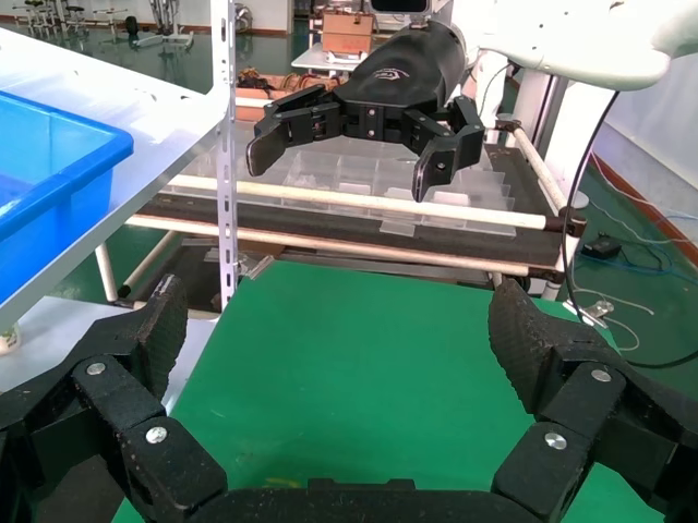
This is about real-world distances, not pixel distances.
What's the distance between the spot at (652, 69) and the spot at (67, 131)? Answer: approx. 57.1 cm
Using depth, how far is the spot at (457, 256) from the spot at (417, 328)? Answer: approx. 31.9 cm
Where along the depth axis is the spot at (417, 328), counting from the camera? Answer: approx. 74.9 cm
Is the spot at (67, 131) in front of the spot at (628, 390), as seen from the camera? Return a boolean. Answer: false
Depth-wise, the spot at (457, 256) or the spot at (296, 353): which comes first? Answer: the spot at (296, 353)
